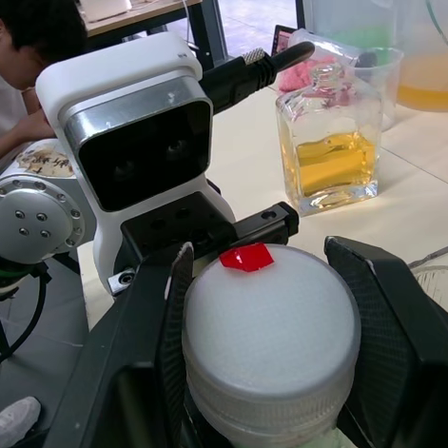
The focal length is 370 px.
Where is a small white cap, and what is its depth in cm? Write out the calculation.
Position in the image: (272, 333)
Edge pixels: (184, 348), (358, 348)
Span in the image = 358 - 184 = 174 px
Actual span ≈ 3.4 cm
Depth = focal length · actual span / span in the image = 370 · 3.4 / 174 = 7.2 cm
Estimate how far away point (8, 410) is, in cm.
100.3
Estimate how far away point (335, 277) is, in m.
0.082
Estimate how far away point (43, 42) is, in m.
0.753
